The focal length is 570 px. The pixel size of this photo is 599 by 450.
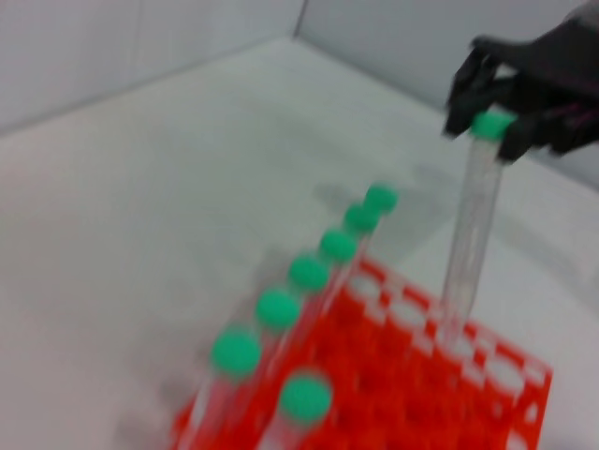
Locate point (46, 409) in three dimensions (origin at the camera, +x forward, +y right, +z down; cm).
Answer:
(30.8, -13.2, 9.7)

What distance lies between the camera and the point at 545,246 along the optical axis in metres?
0.63

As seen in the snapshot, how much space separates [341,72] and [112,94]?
0.36 m

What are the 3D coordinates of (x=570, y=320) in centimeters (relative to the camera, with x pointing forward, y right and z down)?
(53.7, 25.8, 8.6)

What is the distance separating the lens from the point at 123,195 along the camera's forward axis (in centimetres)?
46.0

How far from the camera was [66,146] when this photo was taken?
0.48 meters

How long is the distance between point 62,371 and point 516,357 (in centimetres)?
28.9

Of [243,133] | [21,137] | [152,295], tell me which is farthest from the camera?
[243,133]

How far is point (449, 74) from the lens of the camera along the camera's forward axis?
2.663 ft

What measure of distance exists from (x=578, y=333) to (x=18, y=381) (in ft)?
1.51

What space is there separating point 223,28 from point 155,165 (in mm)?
258

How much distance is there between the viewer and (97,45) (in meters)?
0.51

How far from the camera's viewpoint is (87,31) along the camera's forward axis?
0.49 m

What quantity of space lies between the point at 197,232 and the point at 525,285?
1.055 ft

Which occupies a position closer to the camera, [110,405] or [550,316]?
[110,405]

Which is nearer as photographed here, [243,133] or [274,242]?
[274,242]

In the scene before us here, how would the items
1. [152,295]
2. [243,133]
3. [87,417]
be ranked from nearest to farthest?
[87,417]
[152,295]
[243,133]

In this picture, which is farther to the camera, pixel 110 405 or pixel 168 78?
pixel 168 78

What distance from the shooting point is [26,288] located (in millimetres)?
362

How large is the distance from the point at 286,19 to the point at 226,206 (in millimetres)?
434

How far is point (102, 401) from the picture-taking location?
1.055ft

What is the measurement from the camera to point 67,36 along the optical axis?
0.47 metres

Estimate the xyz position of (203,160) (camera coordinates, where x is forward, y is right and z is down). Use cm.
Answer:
(53.7, -8.5, -6.3)
